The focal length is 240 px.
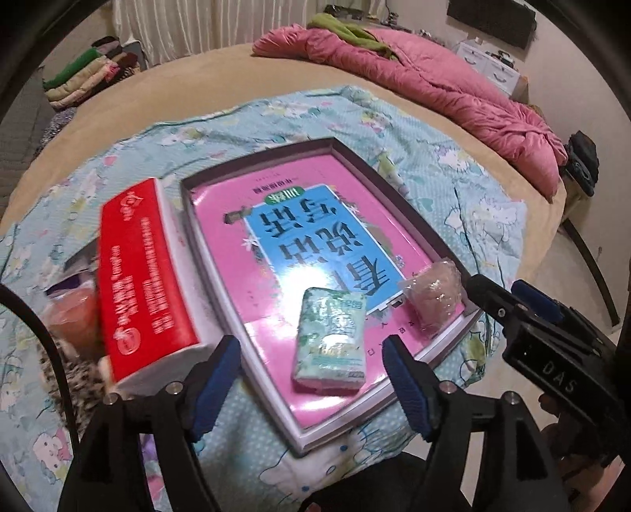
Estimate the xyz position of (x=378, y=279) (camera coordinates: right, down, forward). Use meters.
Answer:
(0.066, 0.004, 0.239)

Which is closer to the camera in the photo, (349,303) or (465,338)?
(349,303)

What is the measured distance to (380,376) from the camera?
0.191 meters

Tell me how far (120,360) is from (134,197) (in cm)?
14.5

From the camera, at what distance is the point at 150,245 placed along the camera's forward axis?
14.5 centimetres

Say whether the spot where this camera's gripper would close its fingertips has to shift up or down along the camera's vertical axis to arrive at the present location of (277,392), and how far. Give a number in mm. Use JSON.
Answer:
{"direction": "down", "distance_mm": 58}

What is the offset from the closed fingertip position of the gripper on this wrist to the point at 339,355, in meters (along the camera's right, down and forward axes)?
(0.019, 0.023, 0.038)

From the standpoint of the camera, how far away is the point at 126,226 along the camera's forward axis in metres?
0.152

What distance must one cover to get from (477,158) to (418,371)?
0.553 meters

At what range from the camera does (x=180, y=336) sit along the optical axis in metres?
0.118

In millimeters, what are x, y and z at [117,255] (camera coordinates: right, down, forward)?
(-148, -15, 138)

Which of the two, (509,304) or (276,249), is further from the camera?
(276,249)

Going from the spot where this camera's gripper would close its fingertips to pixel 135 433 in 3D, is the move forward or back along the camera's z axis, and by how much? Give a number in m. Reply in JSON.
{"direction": "back", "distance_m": 0.075}

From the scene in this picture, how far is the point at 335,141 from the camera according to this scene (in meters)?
0.316

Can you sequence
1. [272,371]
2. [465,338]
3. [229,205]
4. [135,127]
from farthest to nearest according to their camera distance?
[135,127] > [229,205] > [465,338] > [272,371]

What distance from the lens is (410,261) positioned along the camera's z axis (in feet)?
0.834

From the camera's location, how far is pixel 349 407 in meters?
0.171

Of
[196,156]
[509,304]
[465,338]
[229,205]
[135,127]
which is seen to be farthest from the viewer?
[135,127]

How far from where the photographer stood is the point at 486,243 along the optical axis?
279 mm

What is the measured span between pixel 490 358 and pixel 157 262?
339 millimetres

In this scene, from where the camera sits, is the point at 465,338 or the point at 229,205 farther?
the point at 229,205

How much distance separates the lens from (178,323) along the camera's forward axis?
122mm

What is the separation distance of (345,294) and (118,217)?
0.210 m

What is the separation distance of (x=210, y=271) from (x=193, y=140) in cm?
30.2

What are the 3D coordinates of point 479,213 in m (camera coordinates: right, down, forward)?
(0.259, -0.097, 0.305)

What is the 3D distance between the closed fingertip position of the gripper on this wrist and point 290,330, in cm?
7.8

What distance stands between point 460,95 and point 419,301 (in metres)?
0.668
